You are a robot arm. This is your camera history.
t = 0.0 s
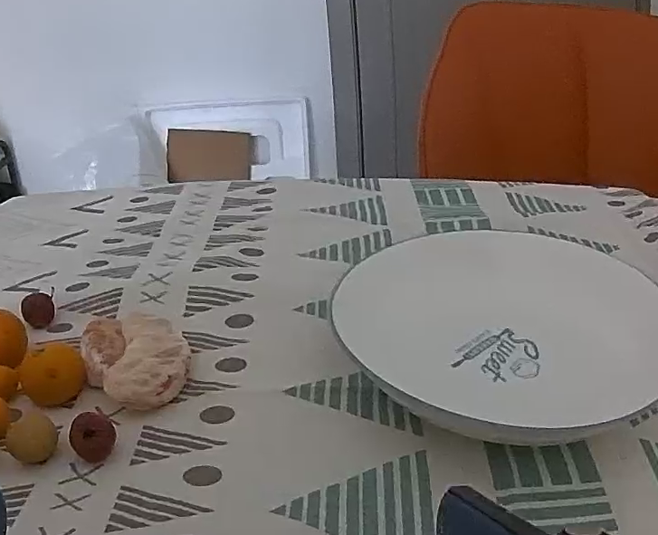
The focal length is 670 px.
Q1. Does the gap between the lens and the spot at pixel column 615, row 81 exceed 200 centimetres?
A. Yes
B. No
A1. B

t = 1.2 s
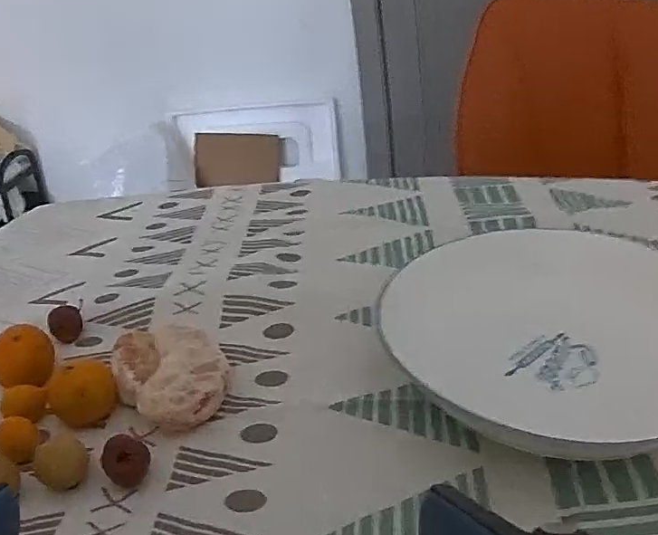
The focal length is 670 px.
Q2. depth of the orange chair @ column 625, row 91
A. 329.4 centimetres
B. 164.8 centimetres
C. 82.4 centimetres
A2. C

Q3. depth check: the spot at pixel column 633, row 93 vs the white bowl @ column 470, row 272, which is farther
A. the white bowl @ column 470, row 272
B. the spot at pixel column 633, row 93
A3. B

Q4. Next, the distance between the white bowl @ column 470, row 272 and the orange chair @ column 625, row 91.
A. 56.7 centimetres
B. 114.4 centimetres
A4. A

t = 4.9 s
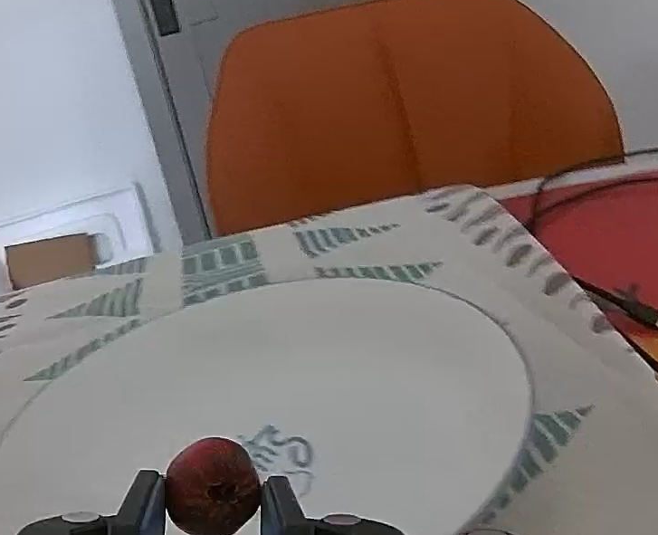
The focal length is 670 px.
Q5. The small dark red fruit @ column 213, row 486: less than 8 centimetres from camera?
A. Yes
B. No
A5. B

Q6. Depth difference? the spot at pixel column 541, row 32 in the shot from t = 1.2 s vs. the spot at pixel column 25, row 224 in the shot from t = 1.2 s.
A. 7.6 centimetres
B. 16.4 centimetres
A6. B

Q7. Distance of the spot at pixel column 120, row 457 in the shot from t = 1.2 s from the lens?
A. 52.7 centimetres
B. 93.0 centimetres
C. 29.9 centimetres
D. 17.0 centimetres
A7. C

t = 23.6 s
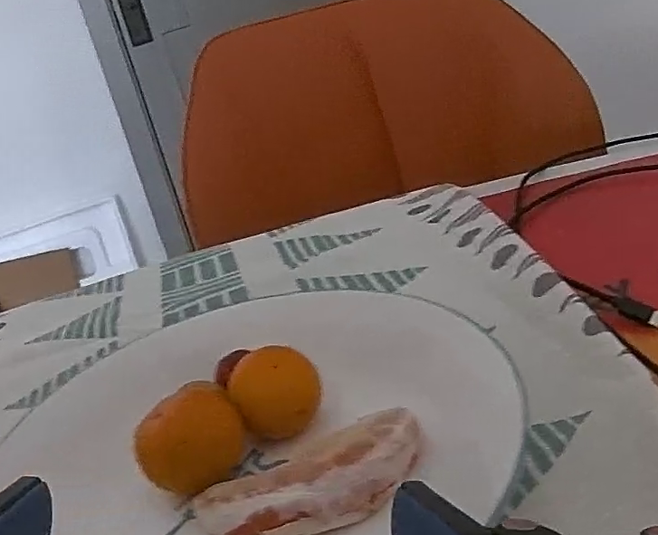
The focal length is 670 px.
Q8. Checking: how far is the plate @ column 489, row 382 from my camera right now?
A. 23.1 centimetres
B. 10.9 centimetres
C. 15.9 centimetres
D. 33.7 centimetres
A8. A

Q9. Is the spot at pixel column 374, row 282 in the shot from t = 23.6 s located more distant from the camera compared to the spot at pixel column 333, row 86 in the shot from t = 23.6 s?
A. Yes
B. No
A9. B

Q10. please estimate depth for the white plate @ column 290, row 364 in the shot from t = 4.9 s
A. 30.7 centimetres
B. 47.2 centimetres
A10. A

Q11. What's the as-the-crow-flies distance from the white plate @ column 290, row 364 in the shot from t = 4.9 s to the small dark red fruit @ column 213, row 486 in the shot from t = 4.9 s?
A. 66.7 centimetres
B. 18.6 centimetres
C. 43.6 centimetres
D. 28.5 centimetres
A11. B

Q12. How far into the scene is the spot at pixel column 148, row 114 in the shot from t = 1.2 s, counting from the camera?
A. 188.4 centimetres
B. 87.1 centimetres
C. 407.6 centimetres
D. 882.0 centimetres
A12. A

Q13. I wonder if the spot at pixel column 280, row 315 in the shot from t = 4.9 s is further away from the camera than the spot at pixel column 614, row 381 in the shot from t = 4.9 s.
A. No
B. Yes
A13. B

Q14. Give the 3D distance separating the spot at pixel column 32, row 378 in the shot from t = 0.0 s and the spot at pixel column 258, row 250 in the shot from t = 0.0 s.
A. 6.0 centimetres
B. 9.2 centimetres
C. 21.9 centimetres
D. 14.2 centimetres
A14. C

